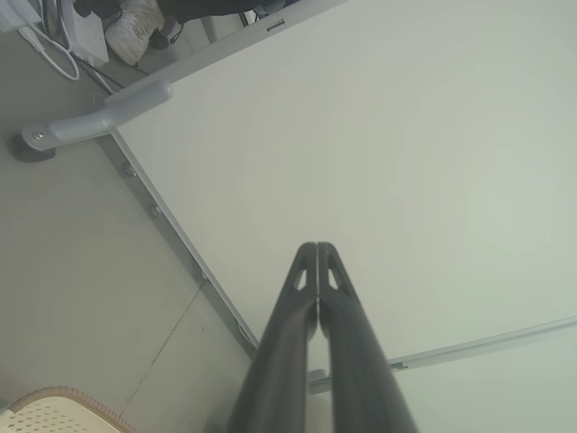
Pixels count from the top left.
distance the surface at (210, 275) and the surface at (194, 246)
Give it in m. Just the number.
0.099

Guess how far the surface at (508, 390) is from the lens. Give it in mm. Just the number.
897

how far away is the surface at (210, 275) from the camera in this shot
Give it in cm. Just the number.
86.5

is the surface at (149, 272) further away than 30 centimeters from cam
yes

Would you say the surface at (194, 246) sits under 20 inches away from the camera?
no

